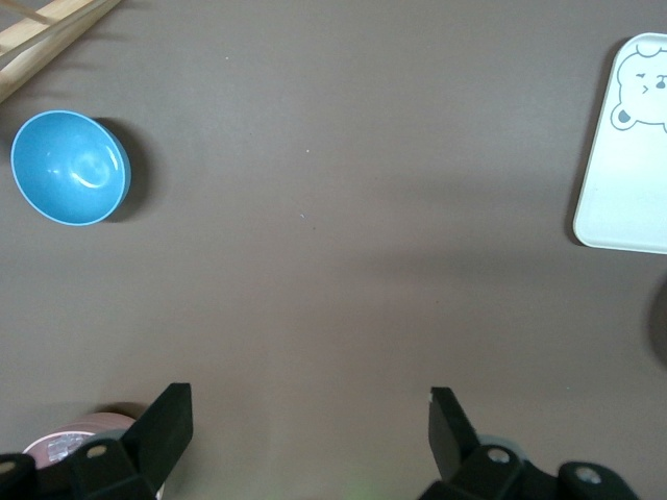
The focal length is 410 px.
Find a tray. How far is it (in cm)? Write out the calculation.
Pixel: (621, 208)
Edge pixels: (620, 49), (620, 249)
Size in pixels = 249 - 49 = 200 px
Actual size ≈ 25.6 cm
Distance = focal length × actual size / size in pixels = 410 × 25.6 / 200 = 52.5 cm
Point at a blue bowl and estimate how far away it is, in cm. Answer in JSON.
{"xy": [70, 166], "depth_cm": 50.6}
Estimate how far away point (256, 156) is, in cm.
52.4
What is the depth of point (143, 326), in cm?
58.0
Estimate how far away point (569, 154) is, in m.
0.527
